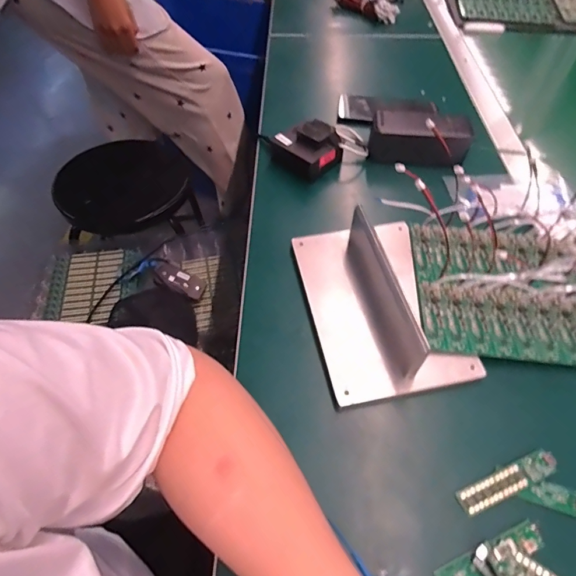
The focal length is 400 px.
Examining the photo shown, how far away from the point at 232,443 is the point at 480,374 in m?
0.232

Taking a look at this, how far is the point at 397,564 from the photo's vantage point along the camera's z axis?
290 millimetres

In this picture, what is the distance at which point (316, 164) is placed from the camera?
0.508 meters

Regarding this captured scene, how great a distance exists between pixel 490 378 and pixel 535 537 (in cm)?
12.7

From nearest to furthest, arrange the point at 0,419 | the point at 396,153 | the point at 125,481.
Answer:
the point at 0,419 → the point at 125,481 → the point at 396,153

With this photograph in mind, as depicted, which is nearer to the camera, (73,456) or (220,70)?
(73,456)

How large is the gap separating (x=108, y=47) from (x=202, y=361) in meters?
0.725

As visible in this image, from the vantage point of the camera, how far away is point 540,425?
35.5 centimetres

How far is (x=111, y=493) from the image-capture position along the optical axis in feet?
0.817

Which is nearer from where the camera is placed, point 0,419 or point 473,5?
point 0,419

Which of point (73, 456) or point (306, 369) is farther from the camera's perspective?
point (306, 369)

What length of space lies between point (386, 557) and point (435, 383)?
0.465ft

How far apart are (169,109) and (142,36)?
0.649 feet

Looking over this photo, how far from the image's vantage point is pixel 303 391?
1.176 ft

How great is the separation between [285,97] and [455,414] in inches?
37.85

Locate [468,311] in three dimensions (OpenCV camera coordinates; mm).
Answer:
(178, 23, 391)

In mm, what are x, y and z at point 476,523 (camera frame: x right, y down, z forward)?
(140, 176, 295)

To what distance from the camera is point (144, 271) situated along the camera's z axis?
0.855 metres

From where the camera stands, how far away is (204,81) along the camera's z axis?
93.2 cm

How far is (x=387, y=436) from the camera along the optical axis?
0.337 metres

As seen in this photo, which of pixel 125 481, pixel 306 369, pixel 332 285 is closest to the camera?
pixel 125 481

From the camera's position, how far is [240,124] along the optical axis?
1.021 m

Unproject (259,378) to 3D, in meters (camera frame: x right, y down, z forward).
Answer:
(-0.027, 0.084, 0.371)
